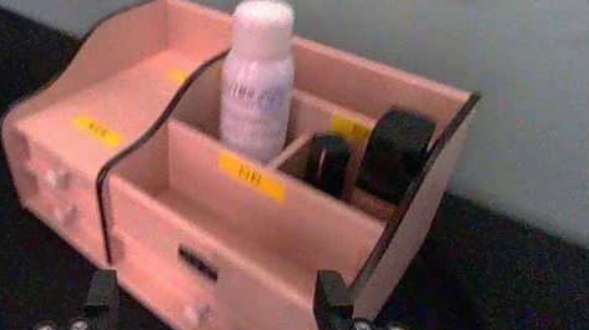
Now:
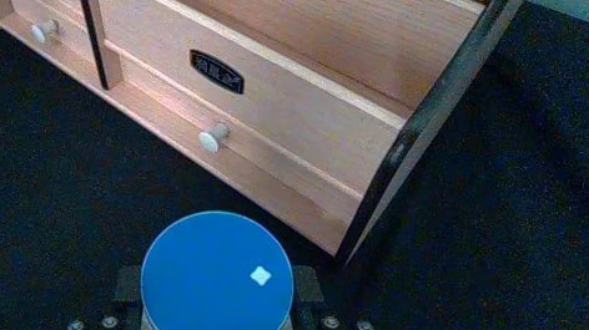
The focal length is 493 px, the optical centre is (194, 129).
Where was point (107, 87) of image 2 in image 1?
[112, 262]
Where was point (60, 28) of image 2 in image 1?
[77, 212]
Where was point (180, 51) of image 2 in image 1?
[171, 245]
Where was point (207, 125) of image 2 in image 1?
[191, 303]
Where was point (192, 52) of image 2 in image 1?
[180, 247]
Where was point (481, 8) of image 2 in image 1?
[383, 227]
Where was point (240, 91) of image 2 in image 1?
[215, 280]
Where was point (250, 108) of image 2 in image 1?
[222, 293]
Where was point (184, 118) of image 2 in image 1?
[172, 295]
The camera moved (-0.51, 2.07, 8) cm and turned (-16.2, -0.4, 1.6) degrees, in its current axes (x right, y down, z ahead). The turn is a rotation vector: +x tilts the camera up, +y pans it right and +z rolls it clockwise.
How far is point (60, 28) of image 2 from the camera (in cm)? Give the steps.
In image 1: (77, 212)
Lens distortion: small
Corrected for the turn = (77, 212) rotated by (16.2, 0.4, -1.6) degrees = (82, 75)
Disparity in y = 75 - 28 = 47 px
Pixels from centre = 75 - 129 = -54 px
Depth = (focal length * move down - pixels from centre * move ahead) / disparity = (493 * 2.07 - (-54) * 8) / 47 = (1020.51 - (-432)) / 47 = 1452.51 / 47 = 30.9 cm
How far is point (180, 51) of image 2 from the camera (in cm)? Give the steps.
In image 1: (171, 245)
Lens distortion: small
Corrected for the turn = (171, 245) rotated by (16.2, 0.4, -1.6) degrees = (176, 104)
Disparity in y = 104 - 51 = 53 px
Pixels from centre = 104 - 129 = -25 px
Depth = (focal length * move down - pixels from centre * move ahead) / disparity = (493 * 2.07 - (-25) * 8) / 53 = (1020.51 - (-200)) / 53 = 1220.51 / 53 = 23.0 cm
